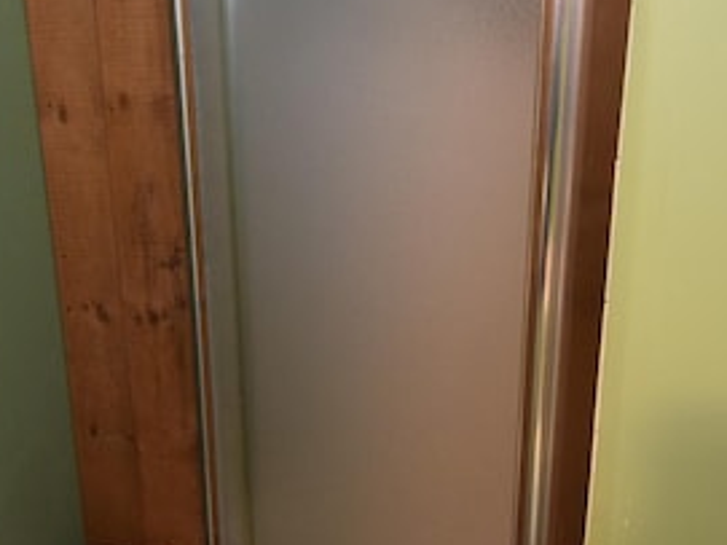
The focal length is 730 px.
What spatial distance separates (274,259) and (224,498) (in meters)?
0.60

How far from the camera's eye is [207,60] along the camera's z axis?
1.21 metres

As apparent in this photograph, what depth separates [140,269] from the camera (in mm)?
1374

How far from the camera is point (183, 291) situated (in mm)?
1406

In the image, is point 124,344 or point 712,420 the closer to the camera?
point 712,420

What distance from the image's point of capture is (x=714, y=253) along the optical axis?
0.57 m

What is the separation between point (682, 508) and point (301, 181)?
0.62m

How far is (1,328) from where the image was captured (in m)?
1.21

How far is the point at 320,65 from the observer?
37.7 inches

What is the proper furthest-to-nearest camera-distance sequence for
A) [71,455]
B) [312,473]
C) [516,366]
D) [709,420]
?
[71,455]
[312,473]
[516,366]
[709,420]

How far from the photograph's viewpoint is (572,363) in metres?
0.68

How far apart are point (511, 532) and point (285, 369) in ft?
1.63

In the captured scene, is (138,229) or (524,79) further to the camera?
(138,229)

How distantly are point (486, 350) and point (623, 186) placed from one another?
0.30 meters

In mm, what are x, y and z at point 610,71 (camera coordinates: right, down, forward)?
(183, -156, 572)

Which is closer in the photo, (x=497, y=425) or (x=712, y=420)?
(x=712, y=420)

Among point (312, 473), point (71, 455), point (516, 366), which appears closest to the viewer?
point (516, 366)

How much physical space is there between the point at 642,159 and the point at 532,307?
189 mm

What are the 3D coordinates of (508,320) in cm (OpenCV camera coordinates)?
(14, 4, 79)

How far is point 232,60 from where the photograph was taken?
1.17m

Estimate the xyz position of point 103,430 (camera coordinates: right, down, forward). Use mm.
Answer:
(-545, 323, 1489)

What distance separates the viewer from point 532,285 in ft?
2.27

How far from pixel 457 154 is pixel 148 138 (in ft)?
2.32
